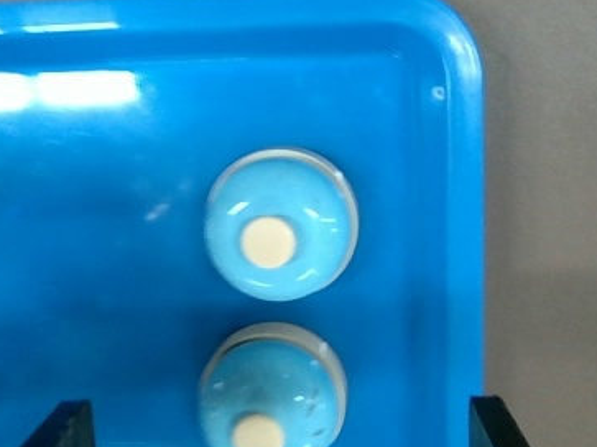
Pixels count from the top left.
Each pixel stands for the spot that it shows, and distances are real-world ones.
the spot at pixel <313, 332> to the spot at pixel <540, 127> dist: 13.4cm
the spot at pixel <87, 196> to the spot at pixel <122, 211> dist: 1.7cm
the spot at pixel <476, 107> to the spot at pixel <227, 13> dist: 9.9cm
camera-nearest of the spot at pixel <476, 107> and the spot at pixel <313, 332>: The spot at pixel <476, 107>
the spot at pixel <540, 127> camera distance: 26.2cm
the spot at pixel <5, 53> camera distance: 26.8cm
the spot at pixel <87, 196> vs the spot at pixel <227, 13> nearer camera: The spot at pixel <227, 13>
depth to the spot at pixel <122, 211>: 29.2cm
